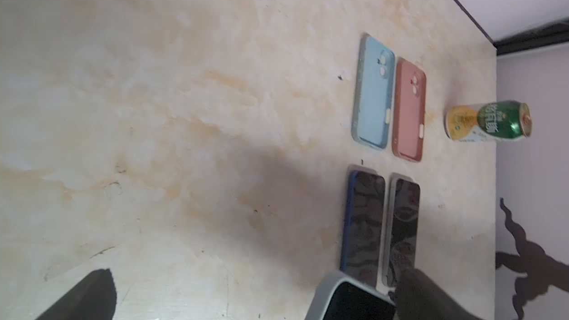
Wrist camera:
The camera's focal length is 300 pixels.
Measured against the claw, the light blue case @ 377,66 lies right.
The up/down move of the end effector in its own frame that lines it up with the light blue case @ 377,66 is 2.3 in down.
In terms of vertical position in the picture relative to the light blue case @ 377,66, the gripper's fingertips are further down.
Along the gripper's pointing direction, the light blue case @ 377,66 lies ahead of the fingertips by 15.1 in.
